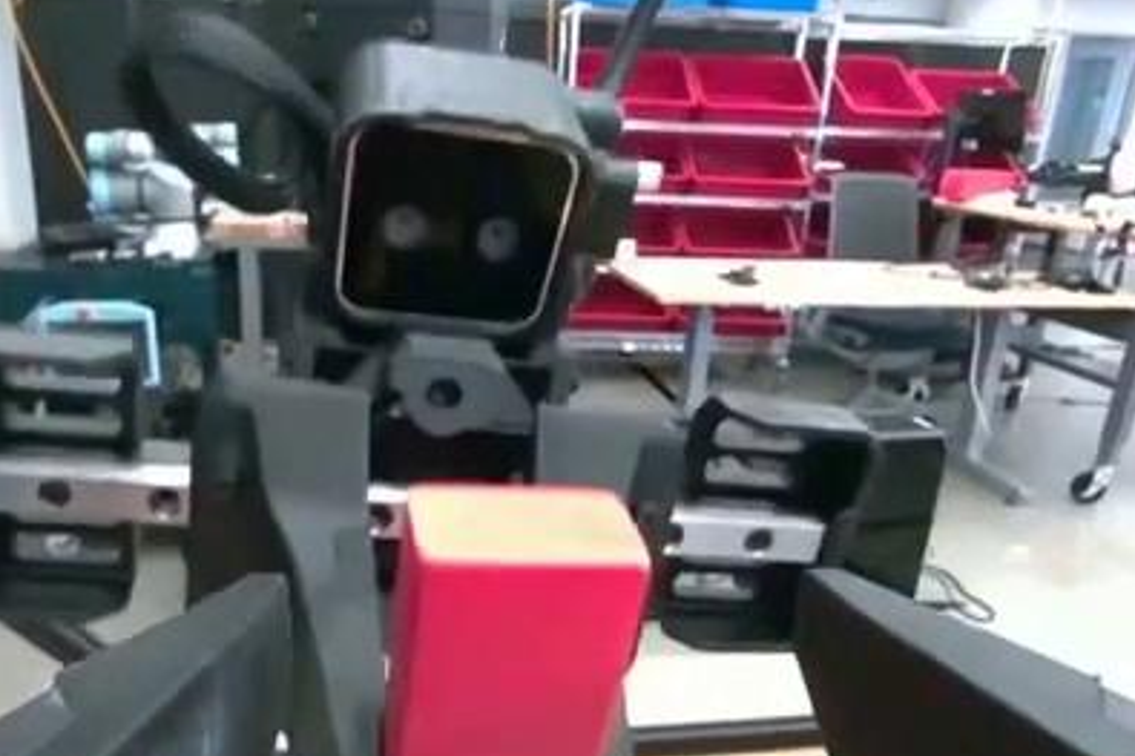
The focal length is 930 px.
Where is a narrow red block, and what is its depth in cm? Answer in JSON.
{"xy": [527, 567], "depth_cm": 8.8}
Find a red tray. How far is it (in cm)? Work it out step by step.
Pixel: (757, 87)
Edge pixels: (697, 85), (818, 93)
Span in pixels = sqrt((818 - 697)**2 + (93 - 85)**2) = 121 px
Actual span ~ 57.8 cm
Depth = focal length * actual span / span in pixels = 930 * 57.8 / 121 = 444.2 cm
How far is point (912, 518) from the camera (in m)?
2.649
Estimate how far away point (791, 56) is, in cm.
435.7
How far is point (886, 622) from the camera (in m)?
0.089
